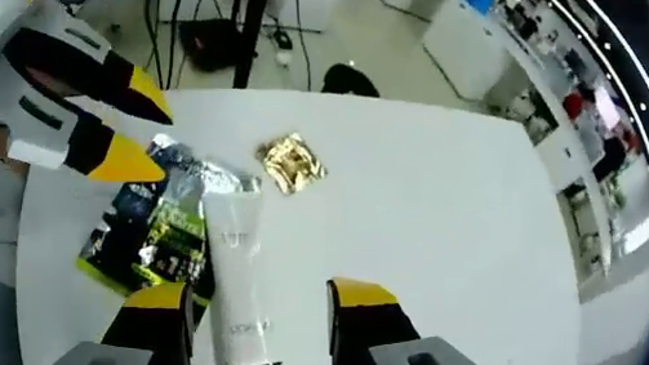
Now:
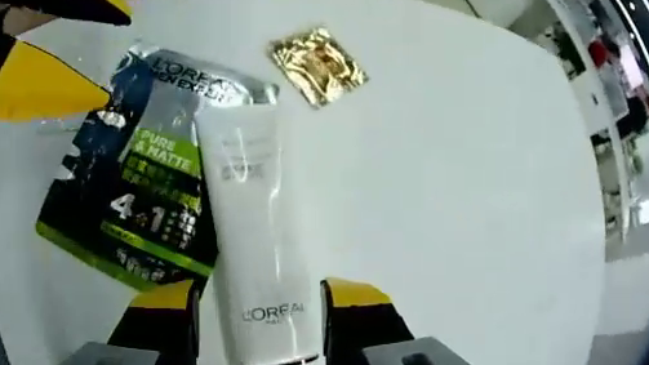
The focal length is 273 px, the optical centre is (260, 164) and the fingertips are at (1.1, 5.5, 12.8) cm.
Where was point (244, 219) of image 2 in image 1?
[234, 270]
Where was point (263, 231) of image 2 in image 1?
[247, 279]
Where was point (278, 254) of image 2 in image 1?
[255, 291]
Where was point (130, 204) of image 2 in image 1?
[154, 253]
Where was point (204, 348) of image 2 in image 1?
[197, 354]
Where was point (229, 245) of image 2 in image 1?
[223, 285]
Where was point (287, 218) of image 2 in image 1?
[263, 275]
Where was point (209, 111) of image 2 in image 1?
[212, 194]
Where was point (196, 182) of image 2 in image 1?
[201, 242]
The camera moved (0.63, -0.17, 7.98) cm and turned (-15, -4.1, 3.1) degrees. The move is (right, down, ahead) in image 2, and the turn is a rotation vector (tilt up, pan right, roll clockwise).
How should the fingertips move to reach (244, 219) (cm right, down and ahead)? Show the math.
Same point in image 1: (234, 270)
Lens distortion: too large to triangulate
Depth ≈ 15.1 cm
Right of the camera = (x − centre x) × depth ÷ focal length = (244 − 260) × 15.1 ÷ 273 = -0.9 cm
Down from the camera = (y − centre y) × depth ÷ focal length = (219 − 164) × 15.1 ÷ 273 = 3.0 cm
Offset = (right, down, depth) − fingertips = (-0.9, 3.0, 15.1) − (1.1, 5.5, 12.8) = (-2.0, -2.5, 2.3) cm
Would the fingertips close on that exact spot? no
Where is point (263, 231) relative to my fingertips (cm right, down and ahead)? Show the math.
Same point in image 1: (247, 279)
Lens distortion: too large to triangulate
Depth ≈ 15.1 cm
Right of the camera = (x − centre x) × depth ÷ focal length = (263 − 260) × 15.1 ÷ 273 = 0.2 cm
Down from the camera = (y − centre y) × depth ÷ focal length = (231 − 164) × 15.1 ÷ 273 = 3.7 cm
Offset = (right, down, depth) − fingertips = (0.2, 3.7, 15.1) − (1.1, 5.5, 12.8) = (-0.9, -1.8, 2.3) cm
Would the fingertips close on that exact spot? no
